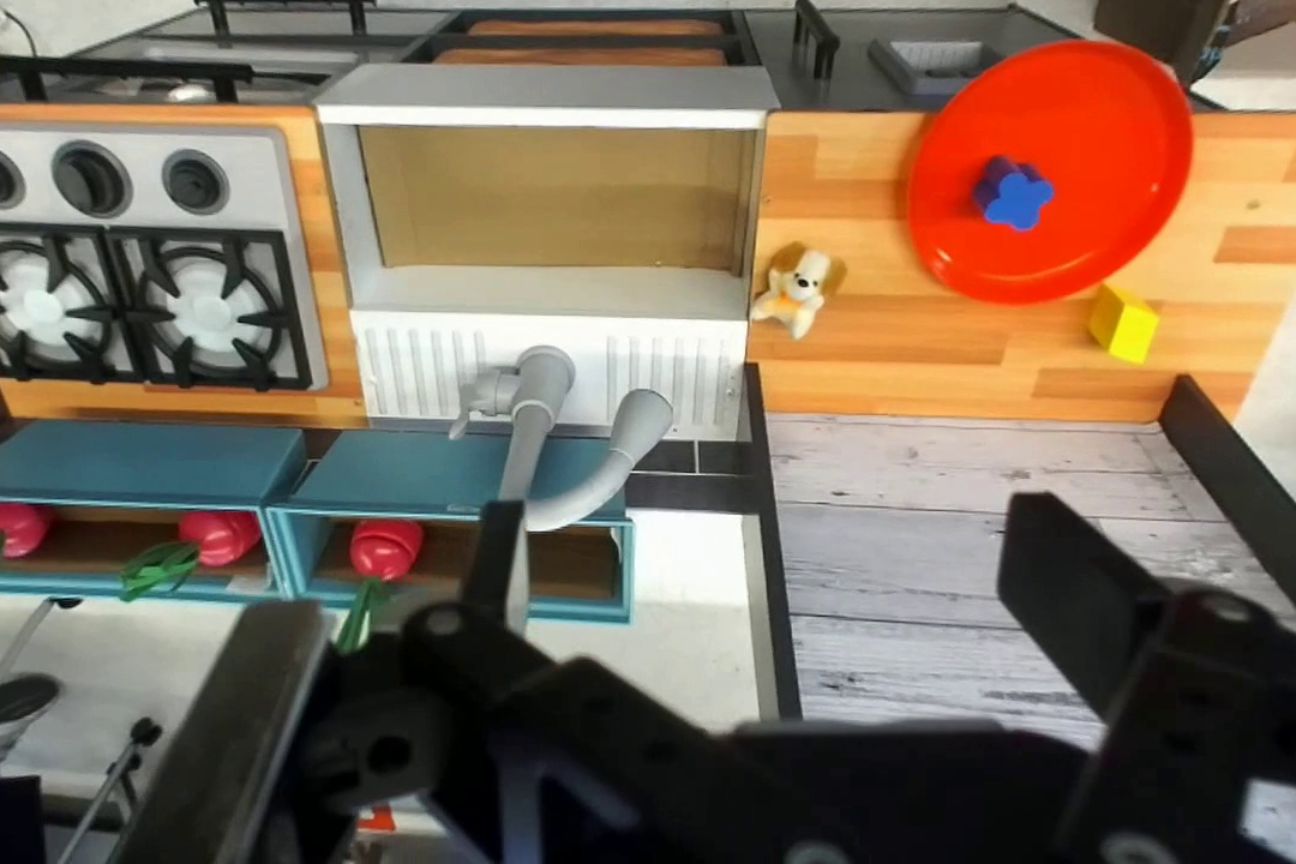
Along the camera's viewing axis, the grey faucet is 619 mm out.
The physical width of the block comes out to 46 mm.
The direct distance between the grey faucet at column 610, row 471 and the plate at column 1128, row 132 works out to 418 mm.
